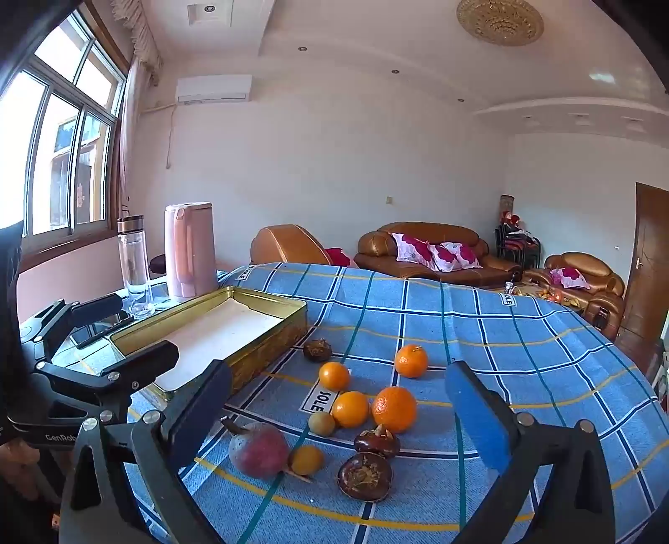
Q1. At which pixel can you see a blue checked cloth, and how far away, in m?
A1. (522,346), 0.36 m

